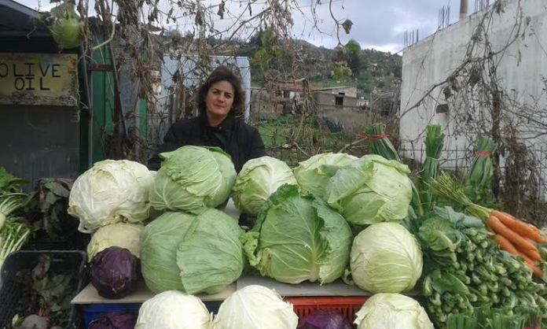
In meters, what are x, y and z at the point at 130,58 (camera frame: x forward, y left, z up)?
(5.30, 1.69, 1.25)

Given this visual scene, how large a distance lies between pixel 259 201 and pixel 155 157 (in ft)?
5.23

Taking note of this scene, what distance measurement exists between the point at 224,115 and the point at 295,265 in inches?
91.4

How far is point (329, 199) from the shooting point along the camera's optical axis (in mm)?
2479

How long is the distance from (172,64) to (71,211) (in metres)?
5.39

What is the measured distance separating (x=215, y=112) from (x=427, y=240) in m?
2.47

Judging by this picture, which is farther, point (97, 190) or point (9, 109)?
point (9, 109)

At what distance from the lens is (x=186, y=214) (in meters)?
2.49

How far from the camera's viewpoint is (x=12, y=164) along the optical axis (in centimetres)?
570

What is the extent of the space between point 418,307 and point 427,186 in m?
1.57

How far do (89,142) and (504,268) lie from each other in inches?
201

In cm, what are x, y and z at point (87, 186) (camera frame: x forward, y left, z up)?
(271, 112, -13)

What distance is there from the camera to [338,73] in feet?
17.1

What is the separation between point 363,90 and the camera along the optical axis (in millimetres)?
39219

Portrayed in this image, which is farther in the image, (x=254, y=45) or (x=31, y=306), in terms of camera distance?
(x=254, y=45)

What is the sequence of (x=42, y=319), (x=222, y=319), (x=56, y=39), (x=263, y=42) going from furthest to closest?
(x=263, y=42) > (x=56, y=39) > (x=42, y=319) > (x=222, y=319)

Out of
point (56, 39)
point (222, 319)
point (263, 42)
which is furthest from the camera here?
point (263, 42)

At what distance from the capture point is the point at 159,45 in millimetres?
5570

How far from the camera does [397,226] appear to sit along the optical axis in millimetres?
2391

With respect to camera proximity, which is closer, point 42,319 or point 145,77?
point 42,319

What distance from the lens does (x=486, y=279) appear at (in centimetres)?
223

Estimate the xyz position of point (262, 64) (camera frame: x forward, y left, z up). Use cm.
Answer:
(545, 13, 121)

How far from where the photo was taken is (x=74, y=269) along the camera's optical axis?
277cm
